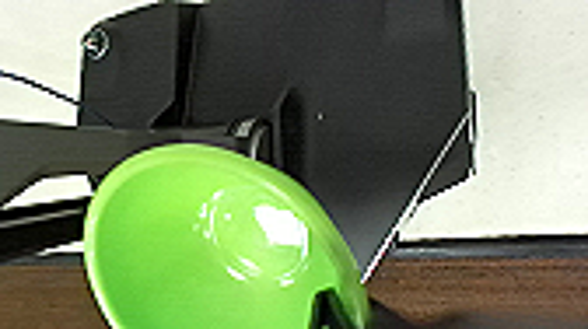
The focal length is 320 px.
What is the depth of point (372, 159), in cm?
39.5
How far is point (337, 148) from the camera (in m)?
0.41
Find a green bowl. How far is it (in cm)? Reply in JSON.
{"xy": [218, 236], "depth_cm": 17.1}
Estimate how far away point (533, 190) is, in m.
0.61
